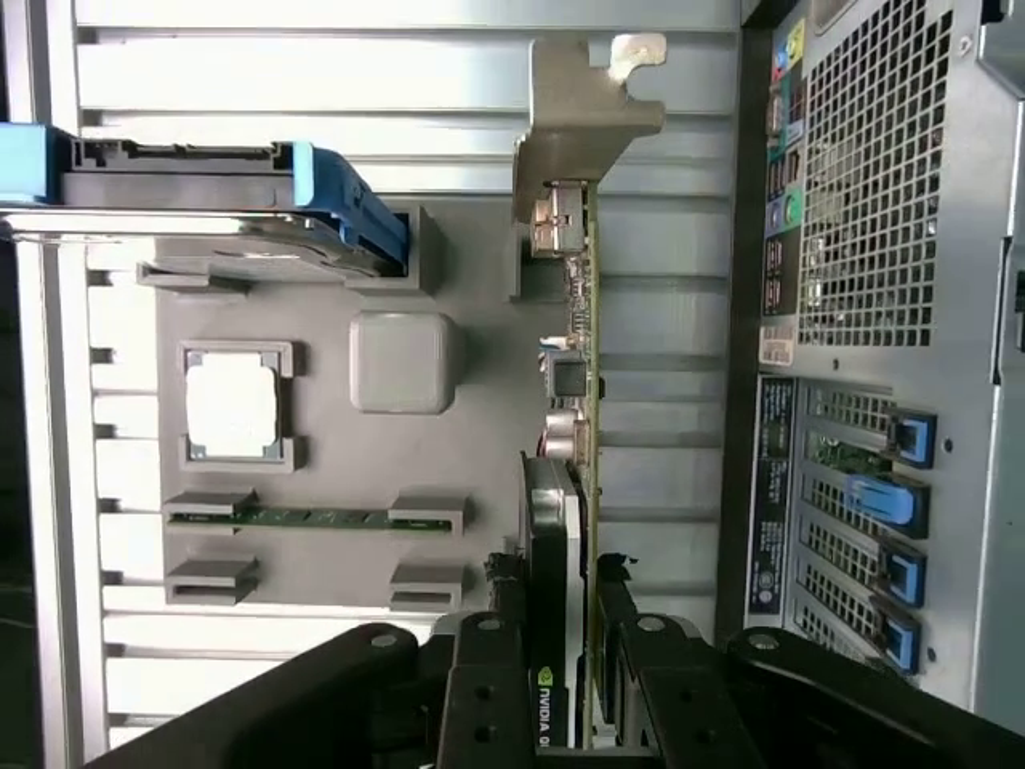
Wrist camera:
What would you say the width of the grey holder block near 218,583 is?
23 mm
